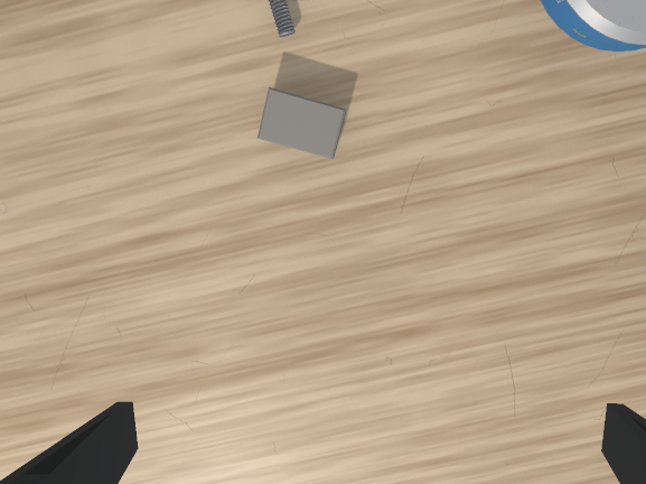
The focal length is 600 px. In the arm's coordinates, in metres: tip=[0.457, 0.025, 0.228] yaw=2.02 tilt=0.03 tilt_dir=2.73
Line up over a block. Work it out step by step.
Block: at (301, 123)
Spot straight below the gripper: (360, 248)
Offset right in the image ≈ -0.026 m
Offset up in the image ≈ 0.060 m
Image right, in the arm's axes = (cos(yaw), sin(yaw)) = (cos(2.02), sin(2.02)) = (-0.434, 0.901)
Image up, in the arm's axes = (-sin(yaw), cos(yaw)) = (-0.901, -0.434)
Move = offset right * image right + offset up * image up = -0.026 * (-0.434, 0.901) + 0.060 * (-0.901, -0.434) = (-0.043, -0.049) m
Target = tip + move = (0.457, 0.025) + (-0.043, -0.049) = (0.414, -0.024) m
Distance to move = sqrt((-0.043)^2 + (-0.049)^2) = 0.065 m
Already lined up (within 0.02 m)? 0.065 >= 0.02, so no
